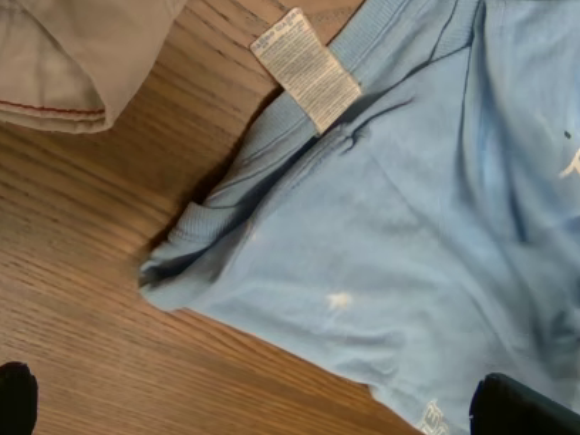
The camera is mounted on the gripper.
Query: distance from camera to the fabric @ (x=23, y=46)? (Unit: cm)
Result: 13.6 cm
Query: Tell me the sideways offset of the fabric @ (x=23, y=46) relative to the end effector. (Unit: cm)
Result: 6.9 cm to the left
